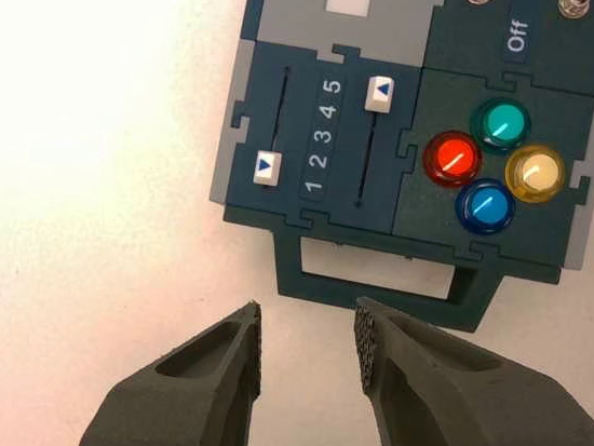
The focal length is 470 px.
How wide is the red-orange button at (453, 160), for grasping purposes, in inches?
1.2 inches
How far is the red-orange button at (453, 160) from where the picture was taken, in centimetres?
26.6 centimetres
